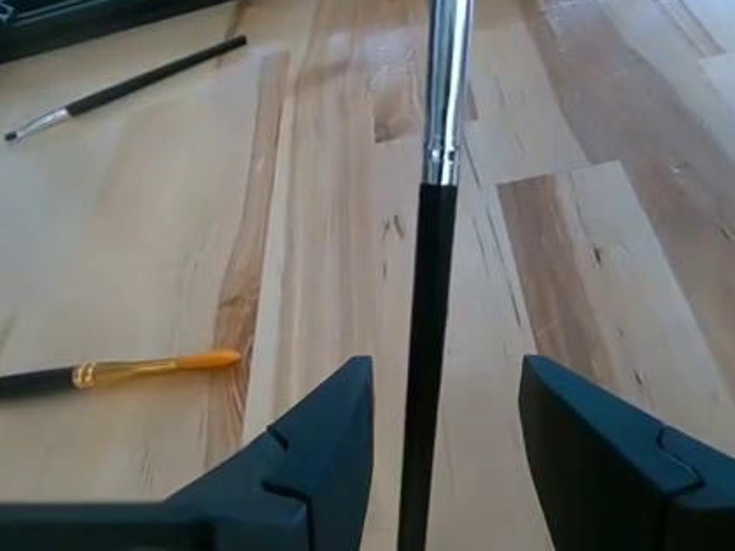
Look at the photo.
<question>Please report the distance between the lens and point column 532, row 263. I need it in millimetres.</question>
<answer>It's about 177 mm away.</answer>
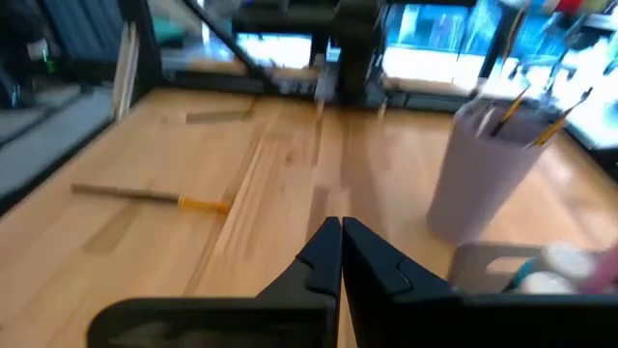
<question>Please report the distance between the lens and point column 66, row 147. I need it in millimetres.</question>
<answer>It's about 420 mm away.</answer>
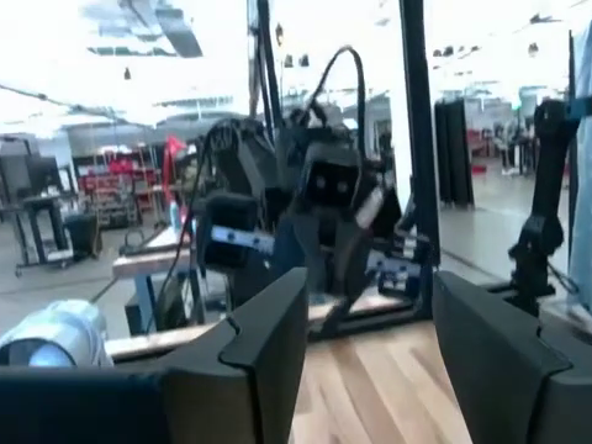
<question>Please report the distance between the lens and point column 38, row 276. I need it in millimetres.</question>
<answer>It's about 4885 mm away.</answer>
